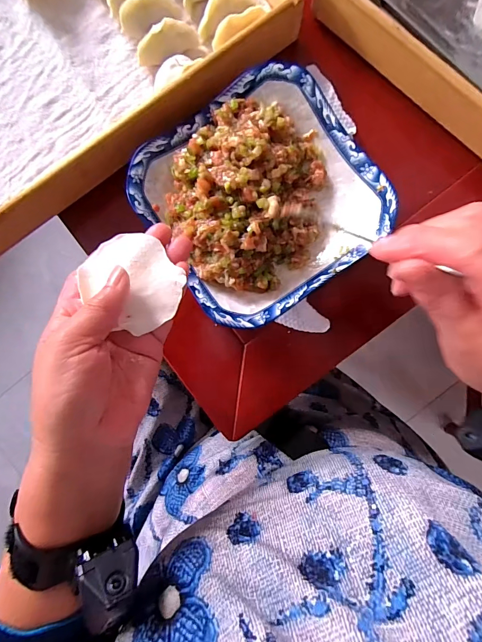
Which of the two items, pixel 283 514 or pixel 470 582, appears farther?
pixel 283 514

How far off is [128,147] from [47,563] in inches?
12.63

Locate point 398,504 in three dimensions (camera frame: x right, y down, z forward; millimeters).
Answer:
(93, 108, 209)

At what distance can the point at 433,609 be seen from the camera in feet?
0.561

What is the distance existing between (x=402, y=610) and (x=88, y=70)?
470 millimetres

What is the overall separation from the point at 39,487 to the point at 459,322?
9.89 inches

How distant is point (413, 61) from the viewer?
0.965 ft

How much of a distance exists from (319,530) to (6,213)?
0.343m

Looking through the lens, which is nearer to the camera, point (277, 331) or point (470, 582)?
point (470, 582)

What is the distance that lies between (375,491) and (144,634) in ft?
0.527

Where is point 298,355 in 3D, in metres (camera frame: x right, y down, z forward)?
(0.053, 0.032, 0.323)

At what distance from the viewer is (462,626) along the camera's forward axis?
16.0 cm

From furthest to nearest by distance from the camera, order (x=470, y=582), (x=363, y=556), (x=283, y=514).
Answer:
(x=283, y=514) > (x=363, y=556) > (x=470, y=582)

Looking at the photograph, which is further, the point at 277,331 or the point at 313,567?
the point at 277,331

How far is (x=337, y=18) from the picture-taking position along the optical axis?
12.29 inches

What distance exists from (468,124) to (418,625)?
36.0 cm

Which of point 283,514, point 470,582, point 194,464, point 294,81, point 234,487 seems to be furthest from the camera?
point 194,464

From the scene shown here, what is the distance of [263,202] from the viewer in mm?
275

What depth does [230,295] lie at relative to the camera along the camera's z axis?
0.301m

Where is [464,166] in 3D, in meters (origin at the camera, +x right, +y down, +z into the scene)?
(0.205, -0.142, 0.329)

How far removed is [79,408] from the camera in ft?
0.638

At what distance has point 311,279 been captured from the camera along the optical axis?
300 millimetres

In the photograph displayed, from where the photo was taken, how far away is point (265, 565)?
0.210 metres
